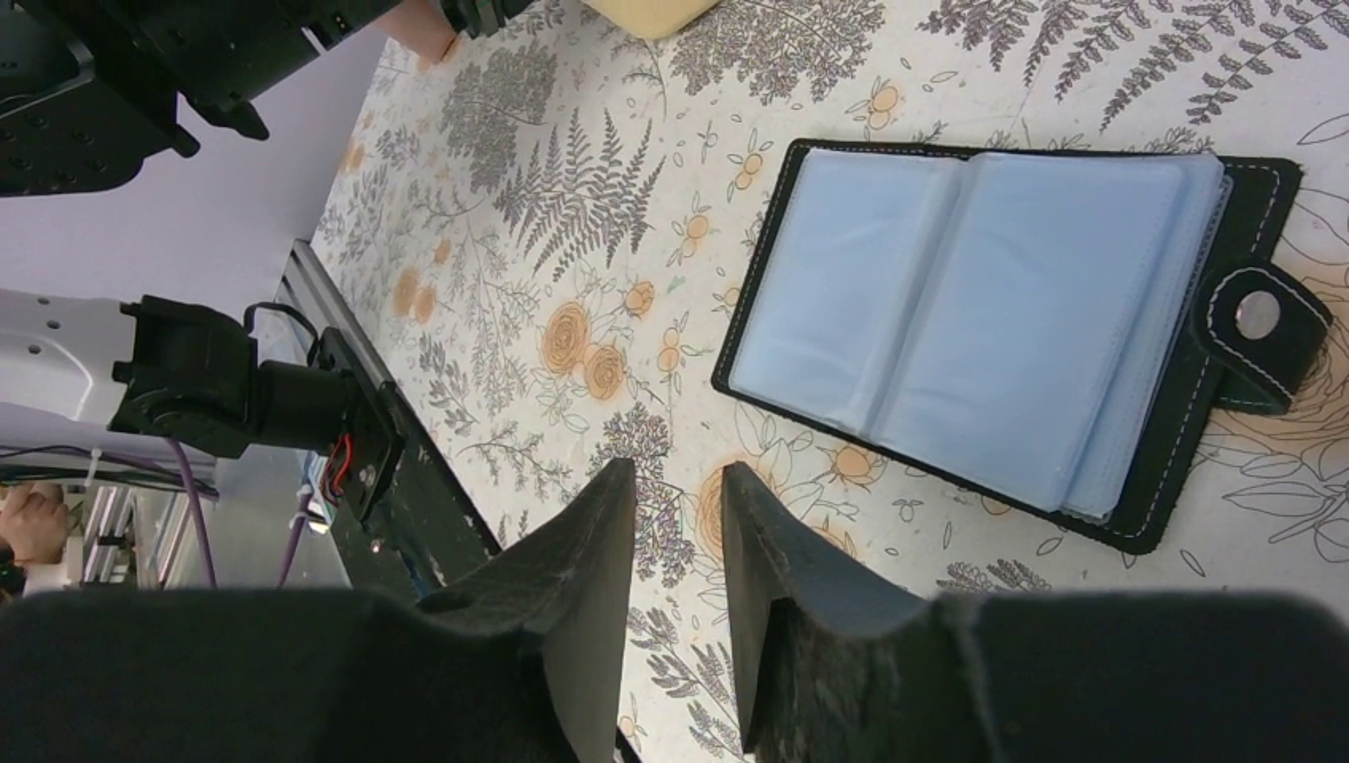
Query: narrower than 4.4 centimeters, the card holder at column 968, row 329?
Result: No.
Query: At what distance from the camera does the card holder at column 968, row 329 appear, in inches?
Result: Around 8.1 inches.
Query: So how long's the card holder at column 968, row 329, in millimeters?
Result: Around 174 millimeters.
